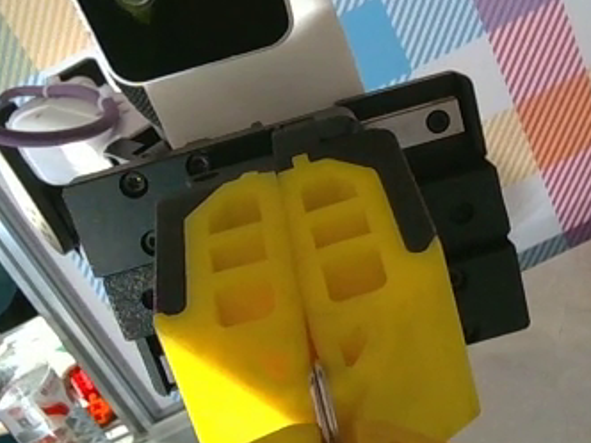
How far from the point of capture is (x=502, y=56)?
2.427ft

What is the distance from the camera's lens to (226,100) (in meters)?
0.211

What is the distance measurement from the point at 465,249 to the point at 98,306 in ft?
2.340

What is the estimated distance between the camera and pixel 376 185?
0.444 ft

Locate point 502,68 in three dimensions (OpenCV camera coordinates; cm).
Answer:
(22.6, -16.7, 74.5)

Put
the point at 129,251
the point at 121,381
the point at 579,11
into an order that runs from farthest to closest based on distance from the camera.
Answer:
the point at 121,381
the point at 579,11
the point at 129,251

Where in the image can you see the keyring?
(326,431)

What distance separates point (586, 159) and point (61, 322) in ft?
2.080

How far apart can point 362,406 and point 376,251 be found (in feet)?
0.099

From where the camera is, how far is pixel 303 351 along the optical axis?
4.33 inches

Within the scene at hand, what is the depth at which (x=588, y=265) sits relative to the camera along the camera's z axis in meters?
0.728

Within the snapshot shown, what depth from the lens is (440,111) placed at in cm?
17.7

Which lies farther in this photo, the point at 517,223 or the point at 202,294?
the point at 517,223

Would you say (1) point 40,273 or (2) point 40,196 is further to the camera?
(1) point 40,273

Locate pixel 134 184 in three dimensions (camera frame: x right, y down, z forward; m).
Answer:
(-0.039, -0.009, 0.171)

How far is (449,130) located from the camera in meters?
0.178

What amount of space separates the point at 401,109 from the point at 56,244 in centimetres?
40.8

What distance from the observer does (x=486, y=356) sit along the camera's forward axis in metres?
0.687
